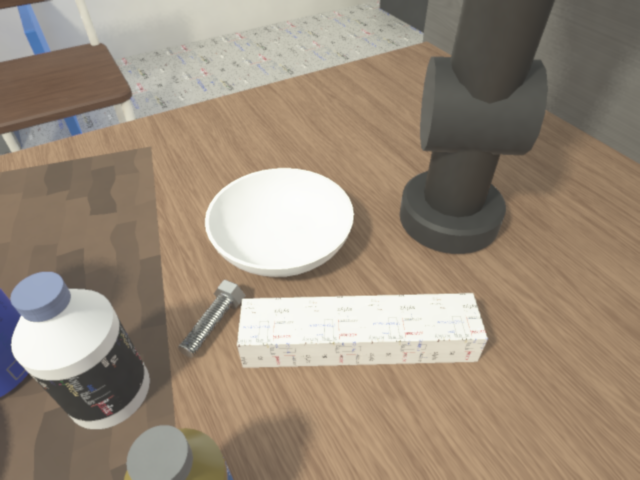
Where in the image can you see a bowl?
(279, 221)

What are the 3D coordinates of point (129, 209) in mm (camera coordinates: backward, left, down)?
(-540, 221, -35)

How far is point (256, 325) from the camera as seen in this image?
383 millimetres

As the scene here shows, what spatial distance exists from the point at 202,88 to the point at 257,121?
1.799 metres

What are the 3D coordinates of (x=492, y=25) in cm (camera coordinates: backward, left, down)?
(-33.4, -12.4, -15.4)

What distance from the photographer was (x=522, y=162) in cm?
59.5

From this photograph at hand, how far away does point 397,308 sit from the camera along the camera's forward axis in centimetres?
39.3

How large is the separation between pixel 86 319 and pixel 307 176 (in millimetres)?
281

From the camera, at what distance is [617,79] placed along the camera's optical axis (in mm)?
577

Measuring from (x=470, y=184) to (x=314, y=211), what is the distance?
168 mm

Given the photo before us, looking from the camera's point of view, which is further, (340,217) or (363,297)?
(340,217)

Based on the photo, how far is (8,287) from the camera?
461mm

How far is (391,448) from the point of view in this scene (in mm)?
349

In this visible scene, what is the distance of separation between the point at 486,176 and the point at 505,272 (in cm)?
10.1

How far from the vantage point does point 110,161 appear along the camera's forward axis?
1.986 ft

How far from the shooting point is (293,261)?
47.5cm

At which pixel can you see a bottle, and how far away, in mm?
(78, 351), 300 mm

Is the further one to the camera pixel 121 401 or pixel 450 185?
pixel 450 185

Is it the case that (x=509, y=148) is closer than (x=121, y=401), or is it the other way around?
(x=121, y=401)
